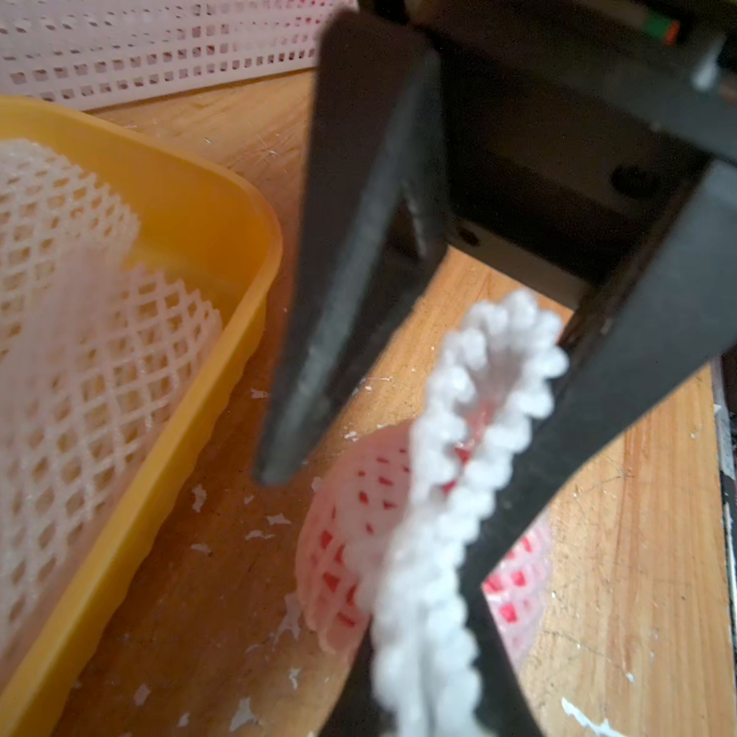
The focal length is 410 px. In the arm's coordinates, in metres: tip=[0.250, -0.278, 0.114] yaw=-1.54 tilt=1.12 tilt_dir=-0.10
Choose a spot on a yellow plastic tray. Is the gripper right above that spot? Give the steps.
Yellow plastic tray: pixel (209, 236)
Going straight down, the gripper lands at: (432, 589)
Offset right in the image ≈ -0.105 m
Offset up in the image ≈ 0.162 m
Image right, in the arm's axes = (cos(yaw), sin(yaw)) = (cos(-1.54), sin(-1.54)) = (0.031, -1.000)
Image up, in the arm's axes = (-sin(yaw), cos(yaw)) = (1.000, 0.031)
Move = offset right * image right + offset up * image up = -0.105 * (0.031, -1.000) + 0.162 * (1.000, 0.031) = (0.159, 0.110) m
Goal = tip + move = (0.250, -0.278) + (0.159, 0.110) = (0.409, -0.168) m
Length of the move = sqrt(0.159^2 + 0.110^2) = 0.193 m
Lined up (within 0.02 m)? 0.193 >= 0.02, so no
